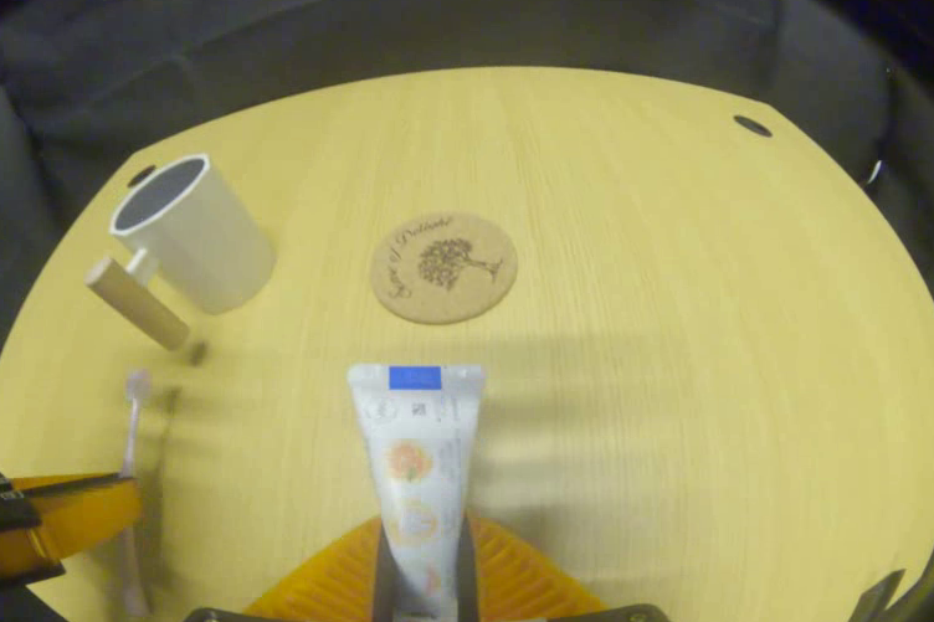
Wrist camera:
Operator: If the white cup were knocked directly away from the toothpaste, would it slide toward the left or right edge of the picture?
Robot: left
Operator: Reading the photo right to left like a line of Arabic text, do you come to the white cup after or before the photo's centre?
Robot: after
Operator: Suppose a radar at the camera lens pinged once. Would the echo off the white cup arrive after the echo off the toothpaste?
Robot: yes
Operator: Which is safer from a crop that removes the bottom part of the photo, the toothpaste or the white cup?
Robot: the white cup
